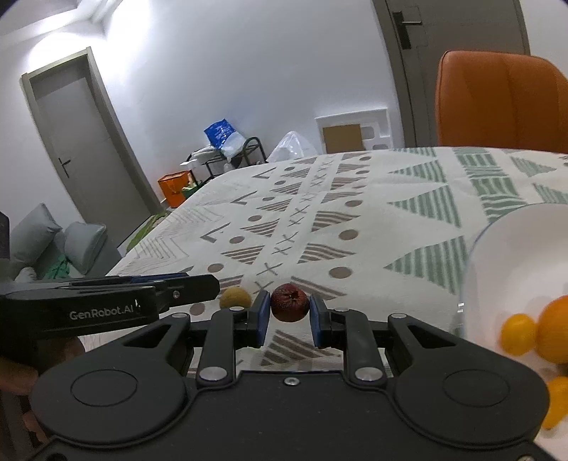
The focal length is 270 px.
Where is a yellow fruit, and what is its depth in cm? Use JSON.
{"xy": [234, 297], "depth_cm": 19.9}
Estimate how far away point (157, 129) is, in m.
2.145
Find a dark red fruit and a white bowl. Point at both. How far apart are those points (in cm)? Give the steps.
Dark red fruit: pixel (289, 302), depth ≈ 12.4 cm
White bowl: pixel (497, 231), depth ≈ 14.3 cm
Offset in the image plane ≈ 14.8 cm
Depth offset = 14.3 - 12.4 = 1.9 cm
Total distance = √(offset in the image plane² + depth offset²) = √(14.8² + 1.9²) = 14.9 cm
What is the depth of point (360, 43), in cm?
116.4
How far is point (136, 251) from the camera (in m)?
0.367
